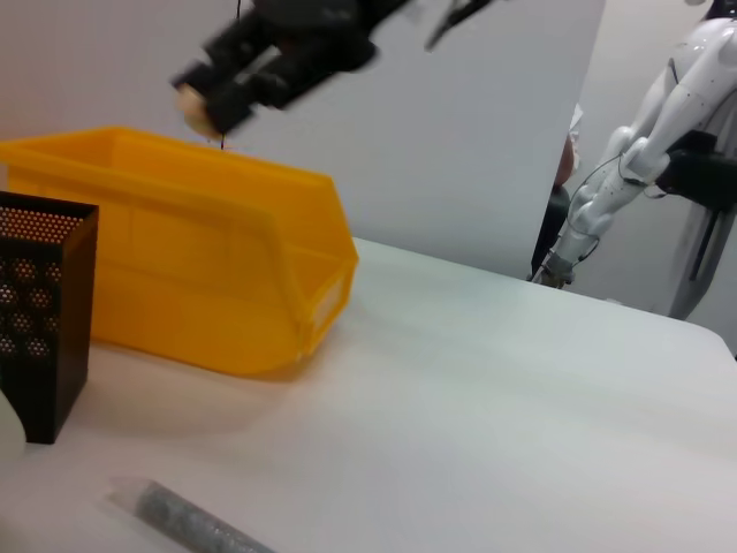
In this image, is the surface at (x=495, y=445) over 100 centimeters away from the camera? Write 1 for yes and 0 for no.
0
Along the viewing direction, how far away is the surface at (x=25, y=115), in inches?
Roughly 34.4 inches.
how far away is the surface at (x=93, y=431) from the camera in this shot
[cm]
The surface at (x=93, y=431) sits about 38.0 centimeters away.
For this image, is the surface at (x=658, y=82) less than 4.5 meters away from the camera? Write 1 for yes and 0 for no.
1
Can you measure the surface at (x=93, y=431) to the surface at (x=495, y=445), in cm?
Straight line: 24.1 centimeters.
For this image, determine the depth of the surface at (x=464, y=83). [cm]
The surface at (x=464, y=83) sits about 80.6 centimeters away.
